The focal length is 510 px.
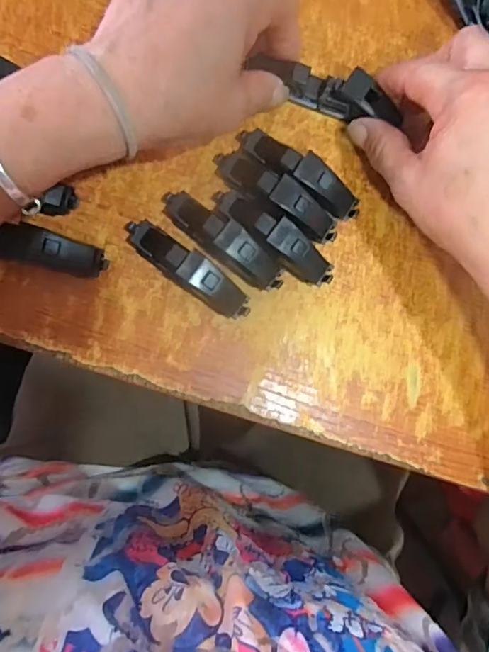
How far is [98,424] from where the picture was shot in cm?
41.7

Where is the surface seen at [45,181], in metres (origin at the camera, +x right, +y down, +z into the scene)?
(-0.088, -0.064, 0.223)

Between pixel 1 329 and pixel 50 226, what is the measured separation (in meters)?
0.064

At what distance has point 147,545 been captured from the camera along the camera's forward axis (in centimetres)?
28.2

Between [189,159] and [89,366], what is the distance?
135mm

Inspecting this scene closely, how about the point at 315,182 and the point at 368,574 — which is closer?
the point at 315,182

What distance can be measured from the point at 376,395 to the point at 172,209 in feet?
0.552

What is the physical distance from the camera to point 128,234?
0.293 meters

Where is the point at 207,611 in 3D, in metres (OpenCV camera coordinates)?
(-0.018, 0.138, 0.243)

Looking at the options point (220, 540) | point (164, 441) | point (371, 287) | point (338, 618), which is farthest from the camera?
point (164, 441)

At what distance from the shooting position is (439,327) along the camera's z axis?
0.324m

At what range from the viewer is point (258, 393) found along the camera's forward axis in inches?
11.92

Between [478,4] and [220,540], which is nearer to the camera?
[220,540]

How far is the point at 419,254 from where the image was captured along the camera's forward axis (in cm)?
32.3

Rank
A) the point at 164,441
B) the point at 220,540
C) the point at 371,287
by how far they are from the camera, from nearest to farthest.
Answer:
the point at 220,540 → the point at 371,287 → the point at 164,441

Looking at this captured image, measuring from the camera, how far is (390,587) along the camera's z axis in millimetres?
316

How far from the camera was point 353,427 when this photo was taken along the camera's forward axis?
1.026ft

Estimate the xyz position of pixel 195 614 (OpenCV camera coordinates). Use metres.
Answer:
(-0.023, 0.136, 0.238)

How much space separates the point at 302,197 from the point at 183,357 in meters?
0.116

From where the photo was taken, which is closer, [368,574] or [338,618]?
[338,618]

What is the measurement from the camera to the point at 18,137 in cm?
20.9

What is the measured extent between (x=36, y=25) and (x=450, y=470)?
0.366 meters

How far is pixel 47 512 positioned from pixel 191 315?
6.48 inches
